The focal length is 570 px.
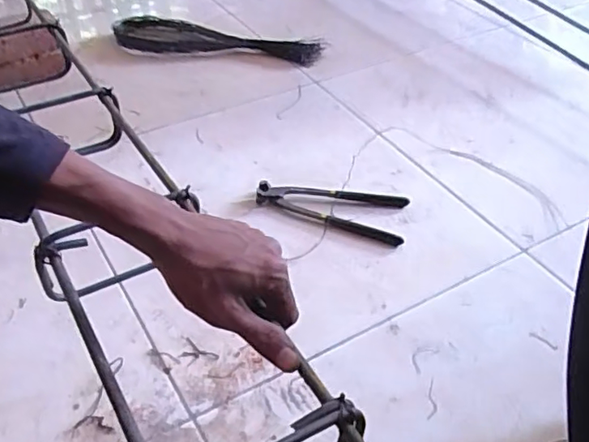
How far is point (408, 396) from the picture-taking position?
0.630 metres

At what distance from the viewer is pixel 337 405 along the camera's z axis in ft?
1.116

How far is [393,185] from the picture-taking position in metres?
0.871

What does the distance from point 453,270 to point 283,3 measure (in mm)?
790

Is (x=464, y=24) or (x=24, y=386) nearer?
(x=24, y=386)

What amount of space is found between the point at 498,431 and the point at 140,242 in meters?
0.445

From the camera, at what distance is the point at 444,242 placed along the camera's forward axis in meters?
0.809

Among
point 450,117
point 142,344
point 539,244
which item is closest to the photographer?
point 142,344

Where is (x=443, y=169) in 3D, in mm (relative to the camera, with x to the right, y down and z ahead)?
(231, -81, 917)

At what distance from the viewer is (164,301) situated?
66.9cm

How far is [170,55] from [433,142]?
1.680 ft

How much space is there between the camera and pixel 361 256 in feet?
2.552

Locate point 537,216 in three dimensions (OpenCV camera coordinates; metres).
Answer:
(0.346, -0.007, 0.852)

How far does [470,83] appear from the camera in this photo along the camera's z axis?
1.116 metres

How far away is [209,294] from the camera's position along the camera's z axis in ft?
1.173

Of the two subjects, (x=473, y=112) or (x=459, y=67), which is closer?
(x=473, y=112)

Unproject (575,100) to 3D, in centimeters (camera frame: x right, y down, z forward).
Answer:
(50.6, -21.8, 108.7)

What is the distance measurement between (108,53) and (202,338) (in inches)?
25.50

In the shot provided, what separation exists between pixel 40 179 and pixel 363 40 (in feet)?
3.202

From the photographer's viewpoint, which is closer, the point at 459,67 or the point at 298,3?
the point at 459,67

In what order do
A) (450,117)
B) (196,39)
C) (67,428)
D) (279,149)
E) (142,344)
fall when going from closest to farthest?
(67,428) < (142,344) < (279,149) < (450,117) < (196,39)

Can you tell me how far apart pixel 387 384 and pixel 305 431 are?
33.2 centimetres

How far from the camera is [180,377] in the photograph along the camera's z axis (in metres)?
0.616
